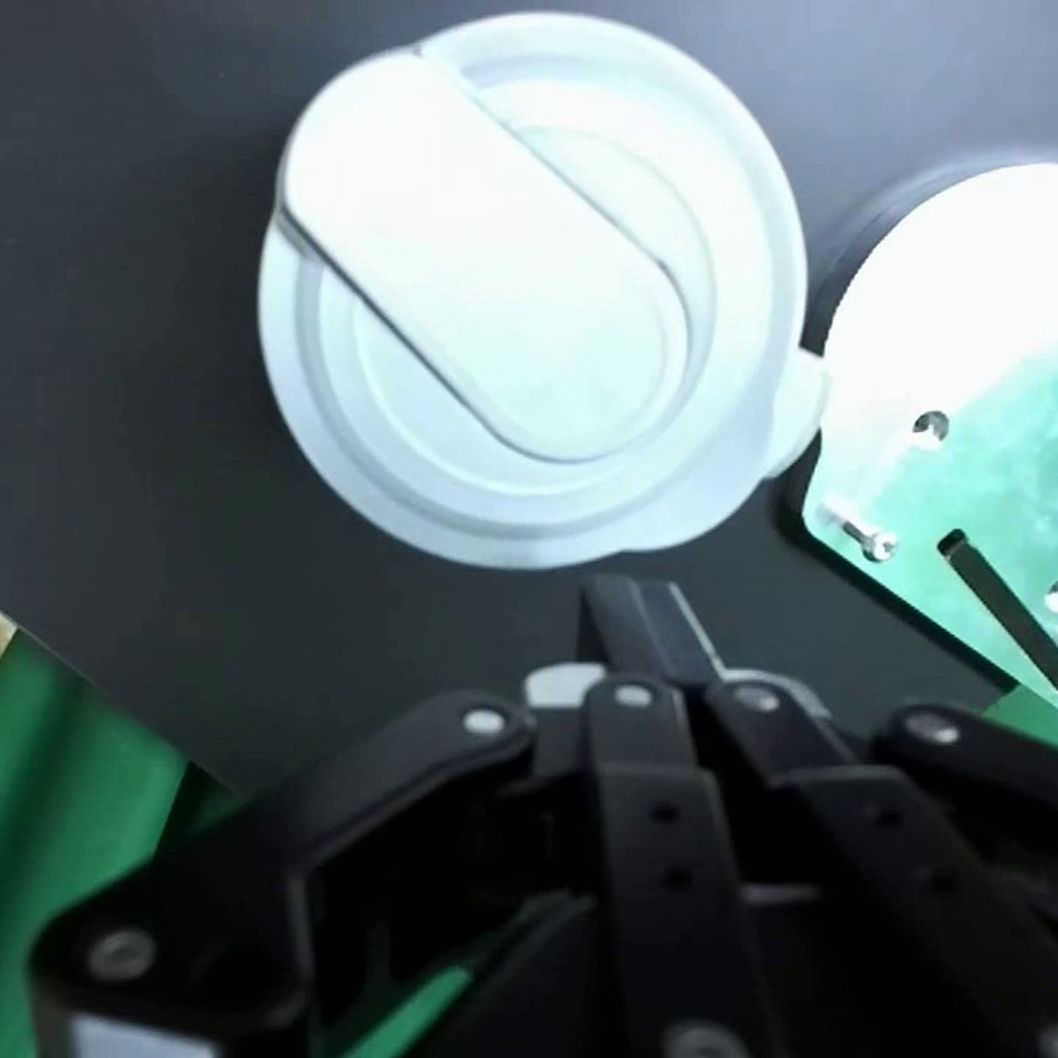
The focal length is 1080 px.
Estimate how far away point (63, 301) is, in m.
0.385
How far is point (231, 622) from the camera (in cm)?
43.6
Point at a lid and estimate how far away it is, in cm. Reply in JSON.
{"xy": [548, 384], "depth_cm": 16.9}
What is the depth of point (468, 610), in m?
0.444
